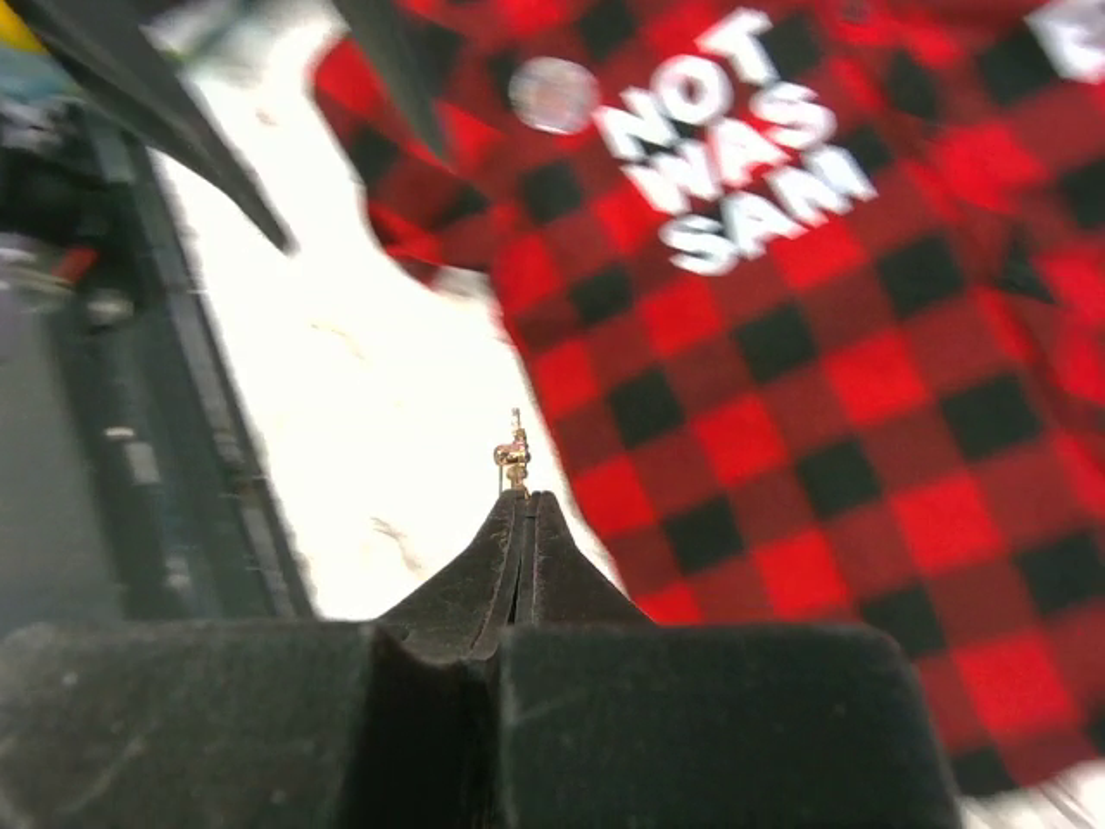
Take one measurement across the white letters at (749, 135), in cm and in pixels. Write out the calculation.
Actual span ~ 10.7 cm
Endpoints: (642, 196), (815, 98)
Span in pixels = sqrt((815 - 642)**2 + (196 - 98)**2) = 199 px
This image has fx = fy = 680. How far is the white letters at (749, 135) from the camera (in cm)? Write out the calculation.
Distance = focal length * actual span / span in pixels = 680 * 10.7 / 199 = 36.6 cm
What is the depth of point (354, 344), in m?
0.461
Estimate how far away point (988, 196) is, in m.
0.331
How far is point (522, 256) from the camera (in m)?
0.404
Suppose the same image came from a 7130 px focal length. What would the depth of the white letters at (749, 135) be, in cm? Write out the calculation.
Distance = focal length * actual span / span in pixels = 7130 * 10.7 / 199 = 383.4 cm
